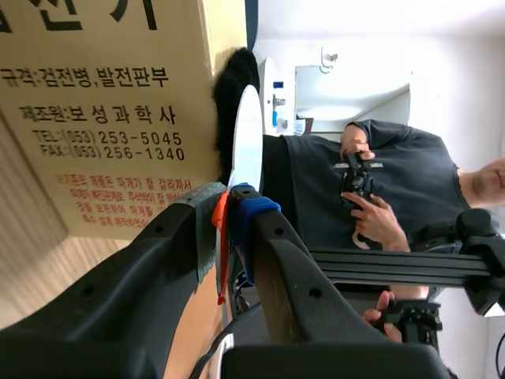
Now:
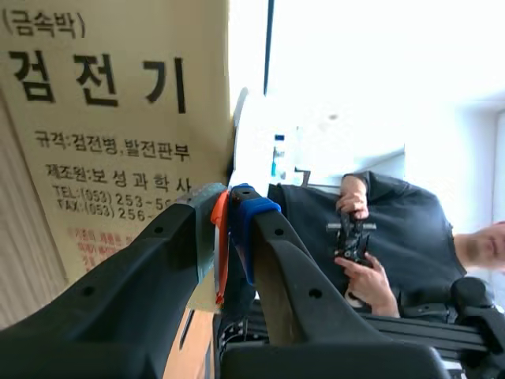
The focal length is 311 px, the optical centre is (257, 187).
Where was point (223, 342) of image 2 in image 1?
[237, 286]
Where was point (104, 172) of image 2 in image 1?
[82, 109]
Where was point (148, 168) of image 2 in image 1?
[127, 99]
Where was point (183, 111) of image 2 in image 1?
[154, 28]
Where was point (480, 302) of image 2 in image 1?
[485, 231]
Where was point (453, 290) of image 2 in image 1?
[458, 223]
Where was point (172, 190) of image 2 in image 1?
[156, 121]
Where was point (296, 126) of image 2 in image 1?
[294, 71]
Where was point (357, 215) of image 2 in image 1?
[363, 156]
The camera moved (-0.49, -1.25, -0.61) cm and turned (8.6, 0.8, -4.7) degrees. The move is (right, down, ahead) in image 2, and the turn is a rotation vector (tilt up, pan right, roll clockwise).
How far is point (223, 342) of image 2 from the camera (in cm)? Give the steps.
Same point in image 1: (237, 286)
Lens distortion: small
With the camera's turn undone = (237, 286) rotated by (-8.6, -0.8, 4.7) degrees = (221, 338)
Shift in y = 338 − 342 = -4 px, too small to triangulate
Depth ≈ 74.6 cm
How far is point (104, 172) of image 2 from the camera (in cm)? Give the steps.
Same point in image 1: (82, 109)
Lens distortion: small
With the camera's turn undone = (82, 109) rotated by (-8.6, -0.8, 4.7) degrees = (86, 143)
Shift in y = 143 − 172 = -29 px
Pixels from centre = 143 − 187 = -44 px
Depth = (focal length × move down − pixels from centre × move ahead) / shift = (311 × (-1.25) − (-44) × (-0.61)) / (-29) = (-388.75 − 26.84) / (-29) = -415.59 / (-29) = 14.3 cm
